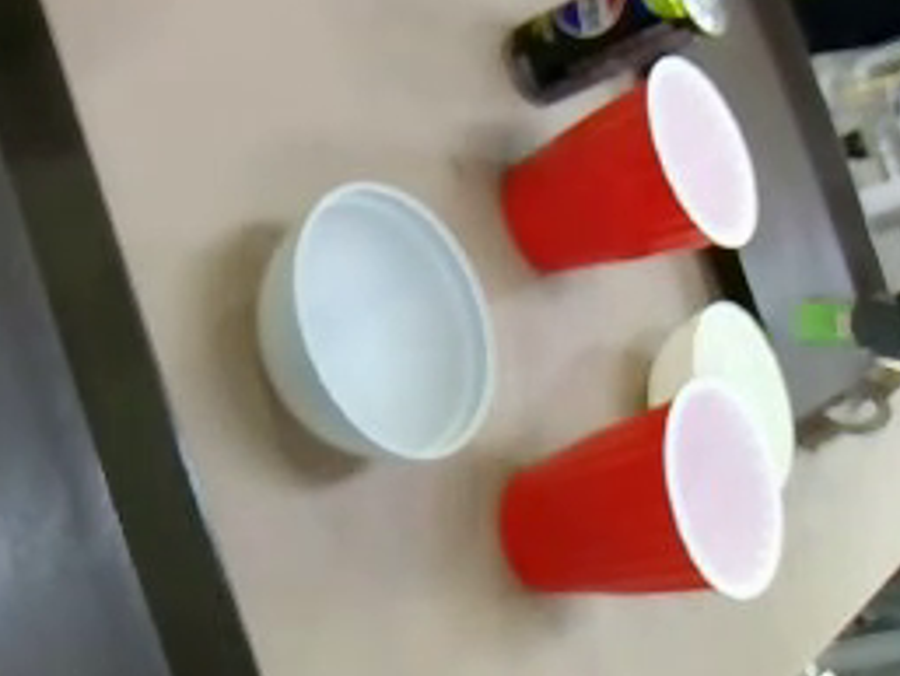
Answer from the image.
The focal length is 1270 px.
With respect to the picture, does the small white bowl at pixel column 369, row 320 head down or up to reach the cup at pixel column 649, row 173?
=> up
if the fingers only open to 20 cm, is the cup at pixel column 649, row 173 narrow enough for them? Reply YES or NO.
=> YES
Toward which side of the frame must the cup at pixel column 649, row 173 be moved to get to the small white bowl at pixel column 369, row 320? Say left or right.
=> left
